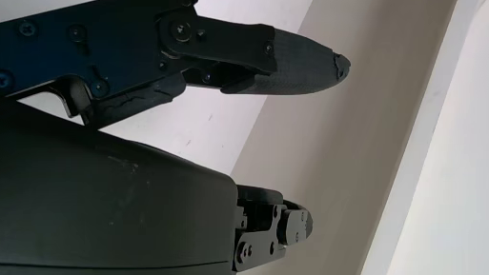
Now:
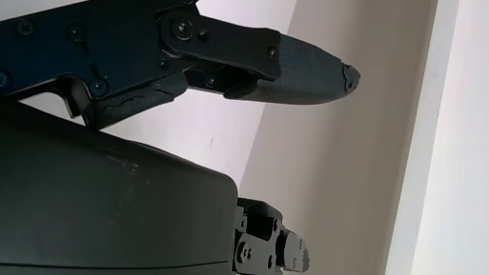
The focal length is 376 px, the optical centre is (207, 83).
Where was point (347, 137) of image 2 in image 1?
[343, 142]
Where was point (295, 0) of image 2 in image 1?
[311, 5]
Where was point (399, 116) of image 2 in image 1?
[396, 129]
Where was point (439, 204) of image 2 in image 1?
[424, 219]
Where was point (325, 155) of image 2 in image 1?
[319, 156]
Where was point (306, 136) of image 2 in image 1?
[303, 136]
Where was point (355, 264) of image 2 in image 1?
[333, 265]
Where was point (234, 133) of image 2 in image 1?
[233, 119]
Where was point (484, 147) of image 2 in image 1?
[476, 171]
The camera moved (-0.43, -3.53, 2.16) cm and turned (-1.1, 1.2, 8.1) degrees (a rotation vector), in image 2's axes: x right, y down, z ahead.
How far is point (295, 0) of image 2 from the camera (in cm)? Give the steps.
Match in image 1: (311, 5)
Lens distortion: small
Corrected for the turn = (311, 5) rotated by (1.1, -1.2, -8.1) degrees = (291, -15)
Parallax in y = -15 − 0 = -15 px
Pixels from centre = -15 − 83 = -98 px
Depth = (focal length × move down − pixels from centre × move ahead) ÷ parallax = (376 × (-3.53) − (-98) × 2.16) ÷ (-15) = (-1327.28 − (-211.68)) ÷ (-15) = -1115.6 ÷ (-15) = 74.4 cm
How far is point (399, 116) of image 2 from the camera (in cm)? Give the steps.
Match in image 1: (396, 129)
Lens distortion: small
Corrected for the turn = (396, 129) rotated by (1.1, -1.2, -8.1) degrees = (390, 95)
Parallax in y = 95 − 116 = -21 px
Pixels from centre = 95 − 83 = 12 px
Depth = (focal length × move down − pixels from centre × move ahead) ÷ parallax = (376 × (-3.53) − 12 × 2.16) ÷ (-21) = (-1327.28 − 25.92) ÷ (-21) = -1353.2 ÷ (-21) = 64.4 cm
